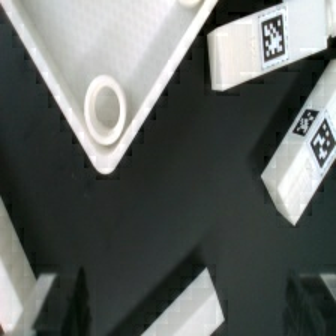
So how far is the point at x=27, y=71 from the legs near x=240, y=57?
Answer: 0.190 m
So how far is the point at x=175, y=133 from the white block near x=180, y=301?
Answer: 0.098 m
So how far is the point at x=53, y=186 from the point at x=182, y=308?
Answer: 0.143 m
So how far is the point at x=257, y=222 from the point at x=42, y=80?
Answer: 0.230 m
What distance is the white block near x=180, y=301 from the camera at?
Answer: 0.246 m
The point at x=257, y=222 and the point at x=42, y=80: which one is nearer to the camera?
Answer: the point at x=42, y=80
